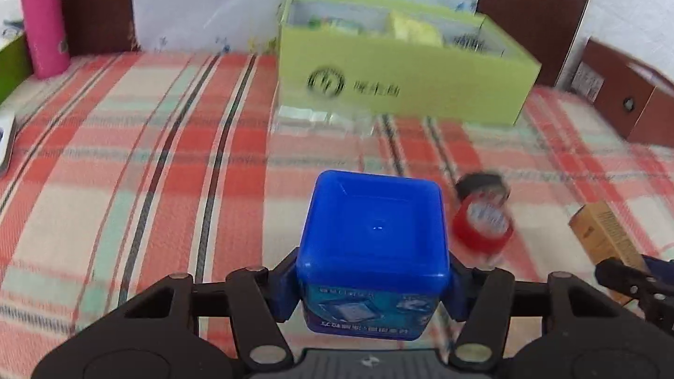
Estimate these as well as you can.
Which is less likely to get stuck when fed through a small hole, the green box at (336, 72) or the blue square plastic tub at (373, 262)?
The blue square plastic tub.
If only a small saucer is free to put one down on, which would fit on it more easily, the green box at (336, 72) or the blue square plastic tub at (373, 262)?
The blue square plastic tub.
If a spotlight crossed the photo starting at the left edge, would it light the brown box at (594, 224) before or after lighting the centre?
After.
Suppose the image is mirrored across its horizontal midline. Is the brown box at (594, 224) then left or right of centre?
Right.
